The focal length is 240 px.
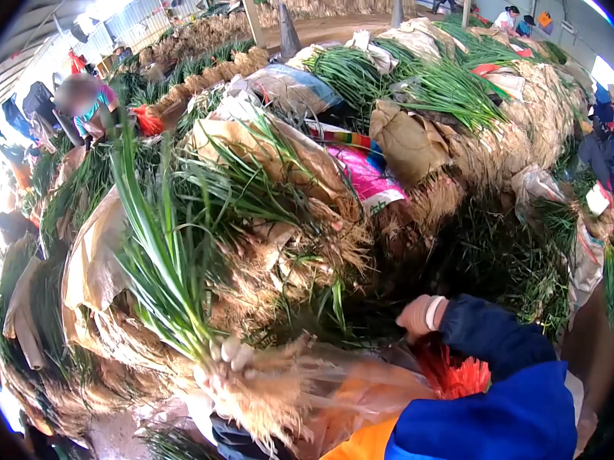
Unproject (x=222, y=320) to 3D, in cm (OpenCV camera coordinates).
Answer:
(-21.7, 23.3, 54.8)

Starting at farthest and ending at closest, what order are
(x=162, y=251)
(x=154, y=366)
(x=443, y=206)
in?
(x=443, y=206) → (x=154, y=366) → (x=162, y=251)

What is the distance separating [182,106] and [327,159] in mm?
1644

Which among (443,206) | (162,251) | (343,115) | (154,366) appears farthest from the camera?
(343,115)

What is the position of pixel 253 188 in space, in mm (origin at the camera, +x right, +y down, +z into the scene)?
(-111, -85, 477)

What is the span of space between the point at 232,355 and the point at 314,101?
90.7 centimetres

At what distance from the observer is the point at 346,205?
0.485 metres

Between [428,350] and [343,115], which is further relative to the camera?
[343,115]

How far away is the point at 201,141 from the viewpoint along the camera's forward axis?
64.7 centimetres

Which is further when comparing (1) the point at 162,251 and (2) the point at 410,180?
(2) the point at 410,180

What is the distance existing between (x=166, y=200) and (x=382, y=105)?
27.63 inches

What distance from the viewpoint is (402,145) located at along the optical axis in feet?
2.149

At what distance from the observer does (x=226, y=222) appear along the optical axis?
20.37 inches

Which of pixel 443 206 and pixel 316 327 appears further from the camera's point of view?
pixel 443 206

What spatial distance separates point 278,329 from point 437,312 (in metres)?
0.403

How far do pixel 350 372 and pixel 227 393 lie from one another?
10.36 inches

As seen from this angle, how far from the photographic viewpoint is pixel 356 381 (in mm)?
372

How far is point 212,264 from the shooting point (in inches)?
20.08

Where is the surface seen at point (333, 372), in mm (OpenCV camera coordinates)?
(50, 279, 397)

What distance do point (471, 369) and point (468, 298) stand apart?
21.4 centimetres

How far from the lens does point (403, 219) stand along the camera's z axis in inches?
25.75

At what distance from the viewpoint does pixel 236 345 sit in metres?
0.269

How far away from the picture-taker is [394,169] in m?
0.659
